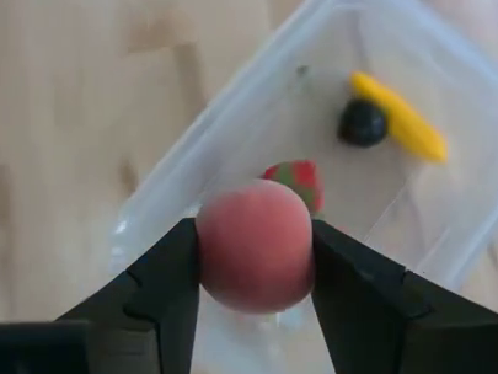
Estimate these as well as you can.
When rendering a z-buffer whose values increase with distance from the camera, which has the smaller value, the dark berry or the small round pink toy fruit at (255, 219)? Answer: The small round pink toy fruit.
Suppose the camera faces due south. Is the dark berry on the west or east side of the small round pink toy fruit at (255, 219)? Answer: West.
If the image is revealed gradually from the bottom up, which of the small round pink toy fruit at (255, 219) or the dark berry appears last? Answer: The dark berry.
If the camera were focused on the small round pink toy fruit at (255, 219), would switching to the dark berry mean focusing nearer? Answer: No.
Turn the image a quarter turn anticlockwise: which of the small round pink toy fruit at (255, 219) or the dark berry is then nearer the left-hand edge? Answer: The dark berry.
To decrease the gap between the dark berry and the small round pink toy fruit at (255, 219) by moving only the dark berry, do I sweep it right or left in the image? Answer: Left.
